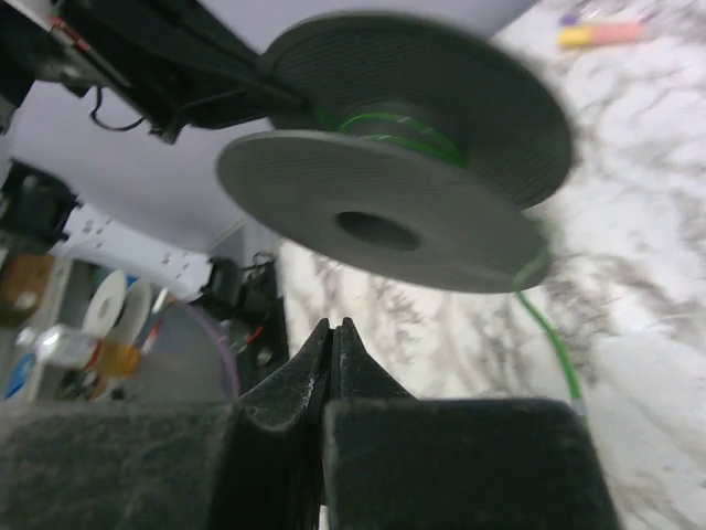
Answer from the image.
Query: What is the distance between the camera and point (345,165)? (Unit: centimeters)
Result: approximately 18.3cm
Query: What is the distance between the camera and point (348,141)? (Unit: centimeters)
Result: approximately 16.7cm
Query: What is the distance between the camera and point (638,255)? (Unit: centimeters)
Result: approximately 43.2cm
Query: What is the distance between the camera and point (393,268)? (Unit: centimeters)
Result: approximately 28.9cm
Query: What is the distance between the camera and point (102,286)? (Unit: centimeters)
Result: approximately 113.8cm
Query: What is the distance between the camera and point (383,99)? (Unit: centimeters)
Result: approximately 23.6cm
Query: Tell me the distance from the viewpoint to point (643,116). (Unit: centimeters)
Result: approximately 48.6cm
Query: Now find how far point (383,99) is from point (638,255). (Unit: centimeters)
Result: approximately 34.3cm
